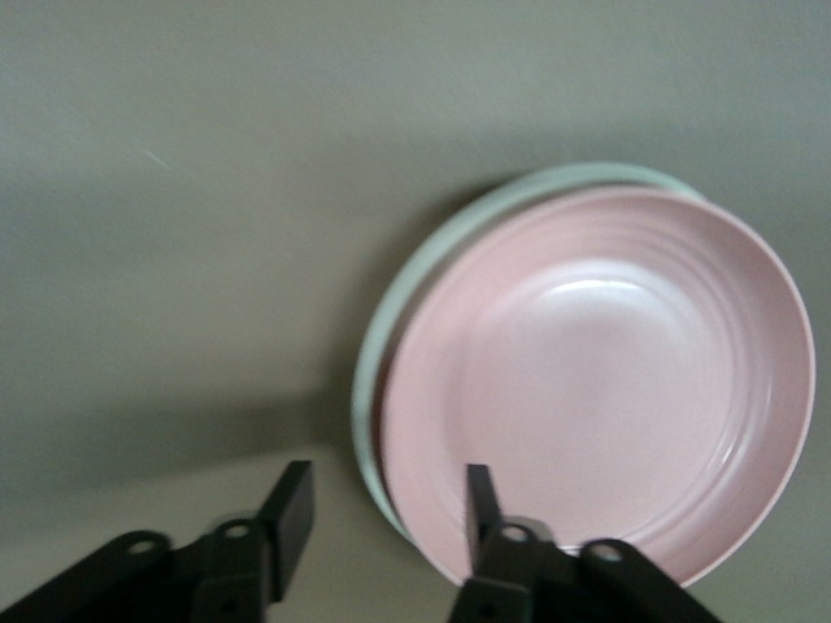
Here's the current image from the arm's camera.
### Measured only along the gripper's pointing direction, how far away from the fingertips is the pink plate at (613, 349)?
6 centimetres

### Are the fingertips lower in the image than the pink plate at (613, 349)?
yes

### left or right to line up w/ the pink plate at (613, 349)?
right

